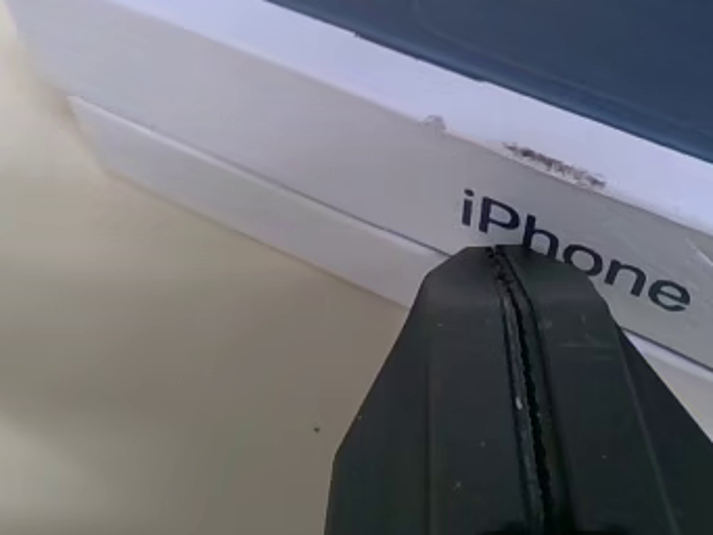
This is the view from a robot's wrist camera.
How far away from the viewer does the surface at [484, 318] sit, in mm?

Approx. 77 millimeters

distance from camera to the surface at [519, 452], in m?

Approx. 0.063 meters

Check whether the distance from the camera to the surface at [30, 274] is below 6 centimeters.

No

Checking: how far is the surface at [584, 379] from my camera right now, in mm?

Approx. 68 millimeters

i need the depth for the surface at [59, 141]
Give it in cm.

Approx. 15.2 centimeters

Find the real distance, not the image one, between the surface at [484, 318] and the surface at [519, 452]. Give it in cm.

Approx. 1.7 centimeters

